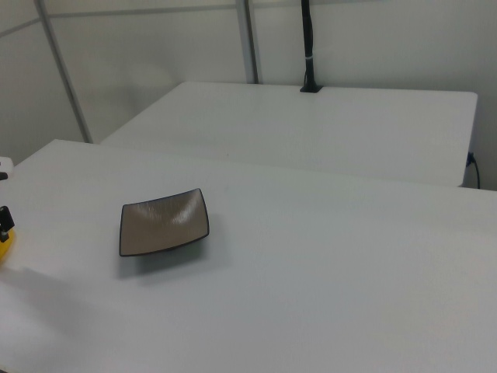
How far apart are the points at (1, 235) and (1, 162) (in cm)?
18.7
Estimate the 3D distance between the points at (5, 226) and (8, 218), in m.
0.020
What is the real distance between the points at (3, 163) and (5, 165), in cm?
0.8
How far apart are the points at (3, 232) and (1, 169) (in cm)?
17.2
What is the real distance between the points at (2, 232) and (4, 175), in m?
0.160
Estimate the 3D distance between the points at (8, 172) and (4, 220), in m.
0.121
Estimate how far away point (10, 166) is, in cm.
107.9
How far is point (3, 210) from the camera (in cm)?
109.8
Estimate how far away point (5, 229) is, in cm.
111.5
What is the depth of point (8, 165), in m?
1.077
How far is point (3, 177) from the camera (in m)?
1.068
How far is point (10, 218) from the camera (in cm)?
112.0
